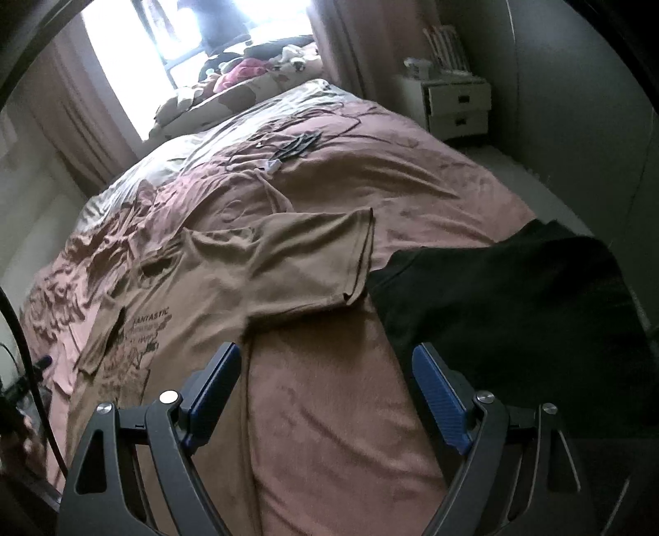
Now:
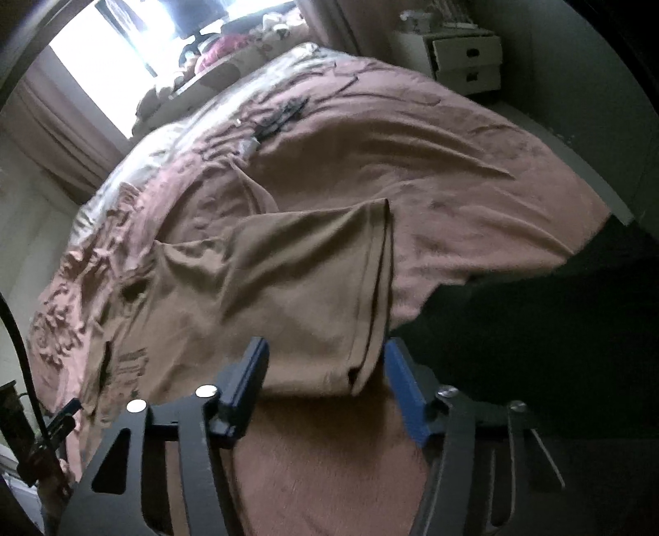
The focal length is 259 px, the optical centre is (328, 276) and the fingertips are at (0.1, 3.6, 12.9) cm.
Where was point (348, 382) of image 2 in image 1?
[343, 298]
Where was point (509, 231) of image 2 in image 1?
[451, 229]
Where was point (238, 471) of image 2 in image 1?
[251, 385]
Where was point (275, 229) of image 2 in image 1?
[294, 222]
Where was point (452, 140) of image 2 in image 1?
[422, 173]
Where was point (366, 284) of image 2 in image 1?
[355, 256]
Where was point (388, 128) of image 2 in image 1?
[377, 163]
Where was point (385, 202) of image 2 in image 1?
[370, 210]
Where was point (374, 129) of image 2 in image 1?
[368, 162]
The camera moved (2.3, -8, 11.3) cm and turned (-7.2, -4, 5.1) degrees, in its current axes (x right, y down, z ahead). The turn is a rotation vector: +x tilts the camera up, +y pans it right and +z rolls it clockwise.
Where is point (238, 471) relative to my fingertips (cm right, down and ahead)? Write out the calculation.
In image 1: (251, 385)
Lens distortion: too large to triangulate
Estimated depth ≈ 16.8 cm
Right of the camera ≈ -7.9 cm
Down from the camera ≈ 17.1 cm
From the fingertips = (right, down, depth) − fingertips = (-7.9, 17.1, 16.8) − (0.1, 3.6, 12.9) = (-8.0, 13.5, 3.9) cm
Between the fingers? no
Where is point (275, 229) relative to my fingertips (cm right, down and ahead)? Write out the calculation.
In image 1: (294, 222)
Lens distortion: small
Without the rotation = (294, 222) rotated by (7.2, 4, -5.1) degrees = (305, 190)
Disparity in y = 190 − 229 = -39 px
Pixels from centre = 190 − 276 = -86 px
Depth = (focal length × move down − pixels from centre × move ahead) ÷ disparity = (259 × (-8) − (-86) × 11.3) ÷ (-39) = (-2072 − (-971.8)) ÷ (-39) = -1100.2 ÷ (-39) = 28.2 cm
Right of the camera ≈ -5.9 cm
Down from the camera ≈ -5.3 cm
From the fingertips = (right, down, depth) − fingertips = (-5.9, -5.3, 28.2) − (0.1, 3.6, 12.9) = (-6.0, -8.9, 15.3) cm
Between the fingers? no
